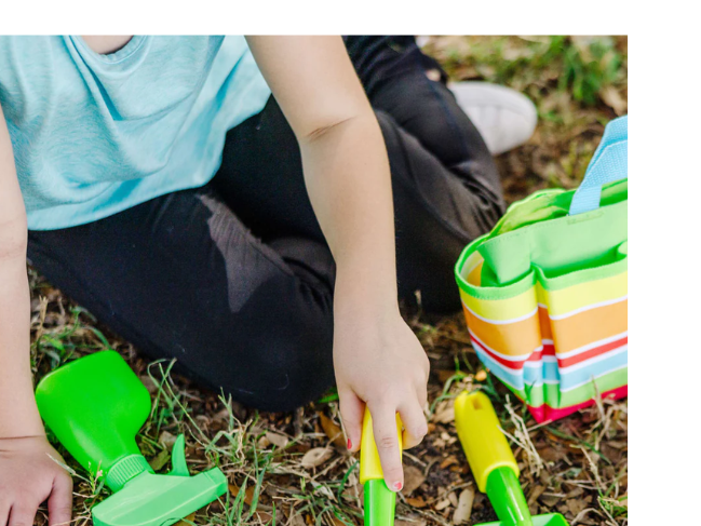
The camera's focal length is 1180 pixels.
Determine whether the child at (188, 229) is positioned farther from the camera than the white shoe at (497, 113). Return JSON. -> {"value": false}
Checking: how far is the striped canvas tote bag at (556, 290) from my camera right now (centimeters)? Return JSON. -> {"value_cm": 95.1}
If I'm looking through this camera, how far away is the spot at (615, 237) (centimeters)? Return JSON. -> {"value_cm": 96.3}
